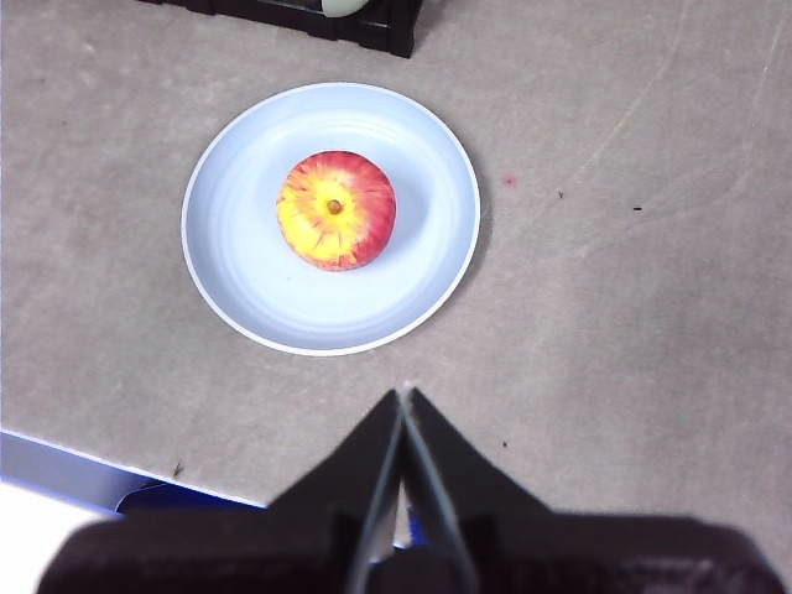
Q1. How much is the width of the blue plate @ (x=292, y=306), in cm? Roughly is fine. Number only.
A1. 20

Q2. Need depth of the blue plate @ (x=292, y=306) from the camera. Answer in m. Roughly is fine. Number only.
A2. 0.38

